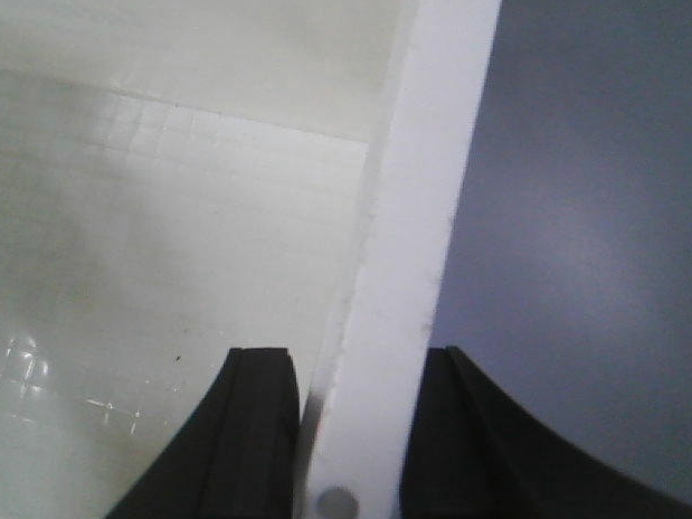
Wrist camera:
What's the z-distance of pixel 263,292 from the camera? 317 mm
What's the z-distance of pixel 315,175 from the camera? 328 mm
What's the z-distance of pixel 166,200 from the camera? 332 mm
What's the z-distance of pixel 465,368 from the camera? 105 mm
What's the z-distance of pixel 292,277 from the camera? 317 mm
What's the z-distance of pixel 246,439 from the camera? 85 mm
